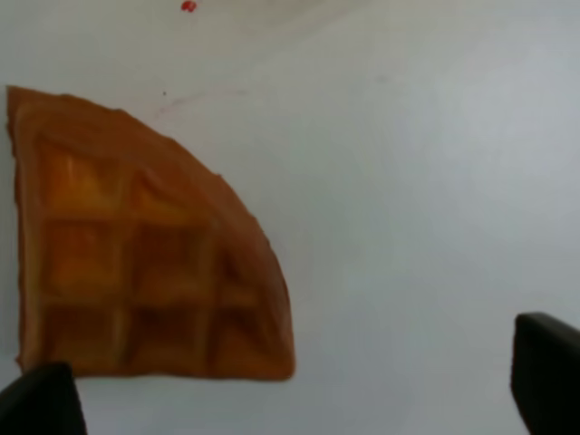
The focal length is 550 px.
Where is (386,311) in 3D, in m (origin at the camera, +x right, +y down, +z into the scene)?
(0.031, 0.031, 0.175)

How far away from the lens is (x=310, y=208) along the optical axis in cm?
16.8

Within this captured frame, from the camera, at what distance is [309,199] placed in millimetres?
168

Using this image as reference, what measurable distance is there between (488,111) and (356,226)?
5.4 centimetres

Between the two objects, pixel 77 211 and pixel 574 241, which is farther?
pixel 574 241

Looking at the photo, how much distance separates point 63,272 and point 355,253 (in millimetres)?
84

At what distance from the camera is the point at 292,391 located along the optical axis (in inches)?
6.77

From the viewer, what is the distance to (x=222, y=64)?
0.515 feet

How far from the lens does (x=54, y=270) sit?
0.460 feet

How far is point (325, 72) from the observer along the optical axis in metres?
0.165

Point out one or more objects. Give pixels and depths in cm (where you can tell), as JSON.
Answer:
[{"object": "orange-brown wedge-shaped toy waffle", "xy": [137, 263]}, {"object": "white table", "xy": [435, 181], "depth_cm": 17.4}]

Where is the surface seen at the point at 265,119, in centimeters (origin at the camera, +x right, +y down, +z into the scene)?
(-0.7, -2.8, 16.2)

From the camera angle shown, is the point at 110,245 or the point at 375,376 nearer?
the point at 110,245

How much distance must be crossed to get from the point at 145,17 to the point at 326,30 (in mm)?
52

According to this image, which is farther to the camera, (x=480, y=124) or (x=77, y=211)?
(x=480, y=124)

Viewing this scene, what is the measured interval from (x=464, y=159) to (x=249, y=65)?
73 mm

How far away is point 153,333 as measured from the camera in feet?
0.483

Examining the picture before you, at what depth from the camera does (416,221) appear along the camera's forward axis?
174 millimetres
